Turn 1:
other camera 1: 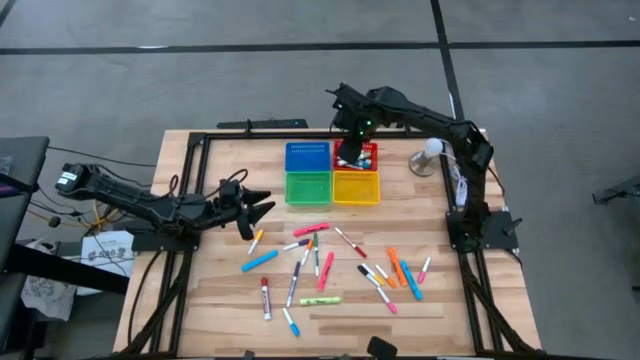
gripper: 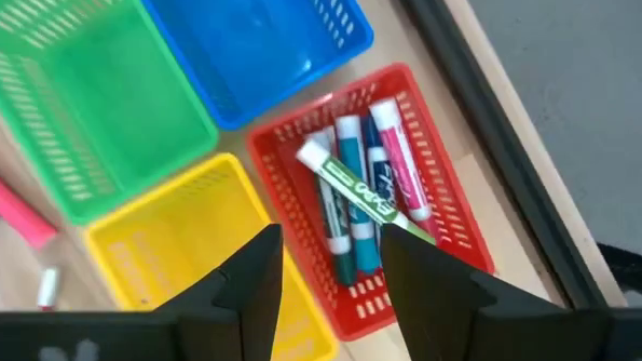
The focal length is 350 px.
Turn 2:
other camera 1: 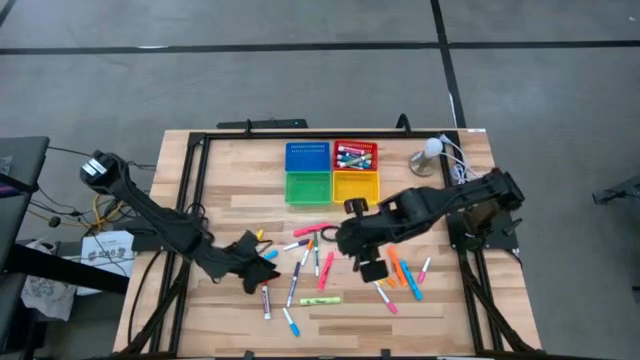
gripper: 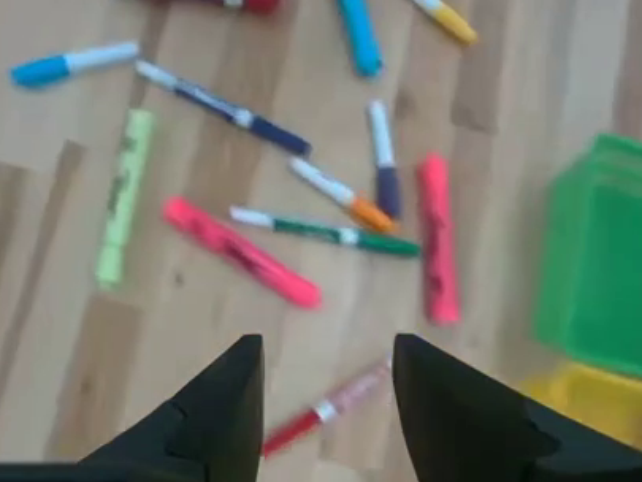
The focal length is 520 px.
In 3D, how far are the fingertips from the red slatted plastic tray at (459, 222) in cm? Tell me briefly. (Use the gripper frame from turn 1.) Approximately 16.3 centimeters.
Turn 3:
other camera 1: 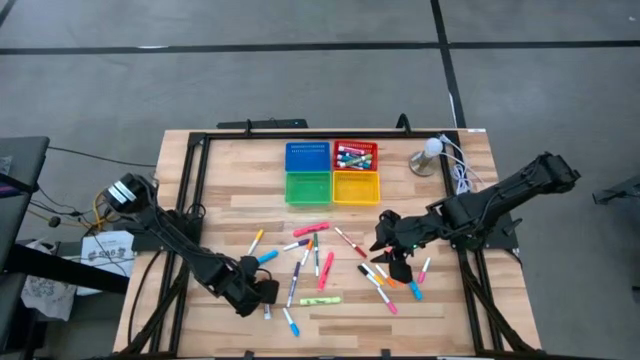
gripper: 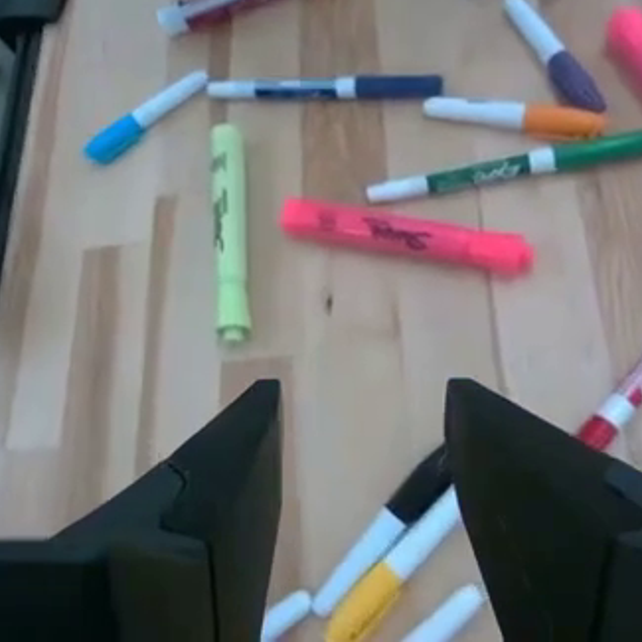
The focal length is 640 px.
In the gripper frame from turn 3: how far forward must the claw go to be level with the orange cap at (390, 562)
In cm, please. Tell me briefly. Around 10.6 centimeters to go.
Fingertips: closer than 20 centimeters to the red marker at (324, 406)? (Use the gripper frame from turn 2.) Nope.
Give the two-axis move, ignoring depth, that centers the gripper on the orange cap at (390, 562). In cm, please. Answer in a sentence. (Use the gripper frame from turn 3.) The move is 2.5 centimeters right and 13.7 centimeters down.
